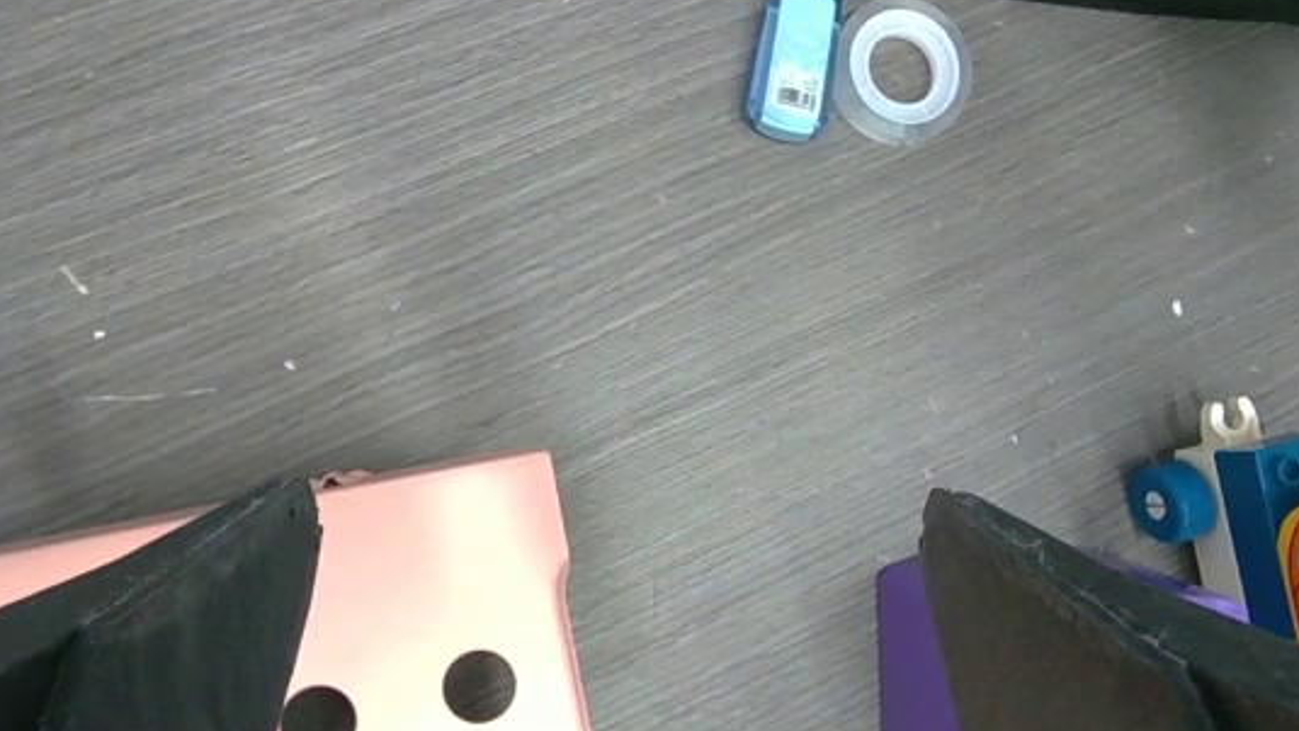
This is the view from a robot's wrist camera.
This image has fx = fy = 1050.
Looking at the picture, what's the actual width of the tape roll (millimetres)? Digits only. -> 45
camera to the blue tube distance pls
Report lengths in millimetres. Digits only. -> 345
